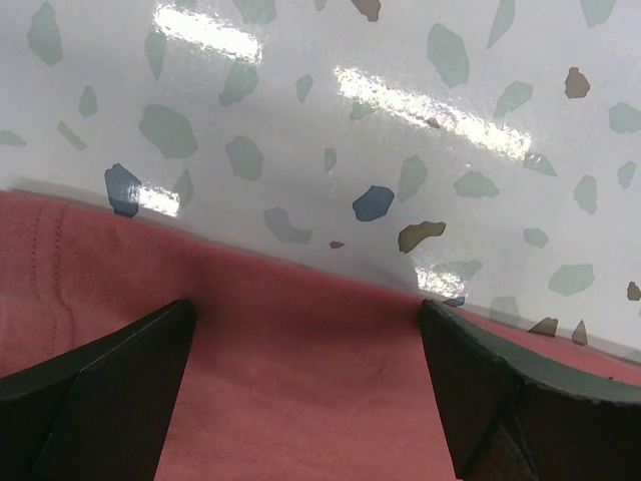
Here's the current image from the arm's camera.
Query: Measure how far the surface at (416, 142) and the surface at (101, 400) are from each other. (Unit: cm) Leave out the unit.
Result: 12.0
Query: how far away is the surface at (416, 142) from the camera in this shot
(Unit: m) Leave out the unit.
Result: 0.138
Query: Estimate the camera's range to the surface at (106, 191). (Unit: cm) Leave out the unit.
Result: 13.6
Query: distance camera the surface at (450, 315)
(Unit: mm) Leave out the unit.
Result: 123
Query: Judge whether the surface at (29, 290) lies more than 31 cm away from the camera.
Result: no
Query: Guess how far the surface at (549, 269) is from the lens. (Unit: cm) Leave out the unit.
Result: 15.8
